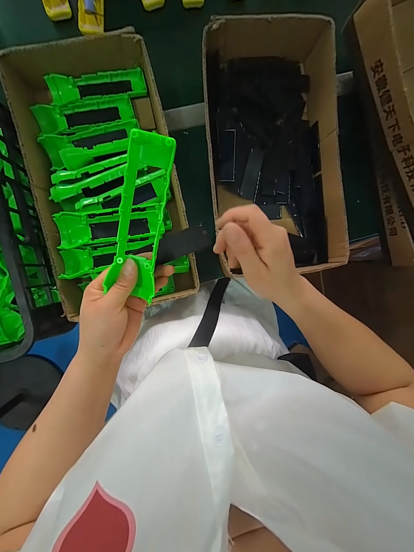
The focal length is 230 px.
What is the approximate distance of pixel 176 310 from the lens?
431mm

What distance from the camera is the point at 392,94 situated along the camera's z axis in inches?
13.23

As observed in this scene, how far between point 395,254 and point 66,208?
64.4 cm

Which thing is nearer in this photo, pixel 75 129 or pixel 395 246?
pixel 75 129

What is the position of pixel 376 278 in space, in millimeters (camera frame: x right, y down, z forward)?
(508, 9, 679)

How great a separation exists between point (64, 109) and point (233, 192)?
329mm

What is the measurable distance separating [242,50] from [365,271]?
0.670 m

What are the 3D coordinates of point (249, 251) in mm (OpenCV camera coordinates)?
(42, -25, 223)

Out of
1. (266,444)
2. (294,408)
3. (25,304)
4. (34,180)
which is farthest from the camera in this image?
(34,180)

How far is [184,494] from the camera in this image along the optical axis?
159 mm

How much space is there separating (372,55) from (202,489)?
56.5 centimetres

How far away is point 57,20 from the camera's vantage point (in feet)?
1.415

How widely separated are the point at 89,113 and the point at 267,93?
0.335 meters

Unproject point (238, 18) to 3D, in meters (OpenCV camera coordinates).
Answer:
(0.053, -0.430, 0.379)

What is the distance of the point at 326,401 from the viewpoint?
21.6 cm

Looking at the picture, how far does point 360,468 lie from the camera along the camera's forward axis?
0.163 metres

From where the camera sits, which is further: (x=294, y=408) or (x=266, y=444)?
(x=294, y=408)

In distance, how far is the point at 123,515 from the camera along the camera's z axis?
152 millimetres

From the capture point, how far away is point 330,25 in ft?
1.266

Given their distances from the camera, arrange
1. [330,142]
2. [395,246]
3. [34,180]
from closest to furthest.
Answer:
[34,180] → [330,142] → [395,246]

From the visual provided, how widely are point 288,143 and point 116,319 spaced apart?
45.5 centimetres

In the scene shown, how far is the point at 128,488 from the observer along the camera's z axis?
0.162 m

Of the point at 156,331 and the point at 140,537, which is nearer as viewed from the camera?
the point at 140,537
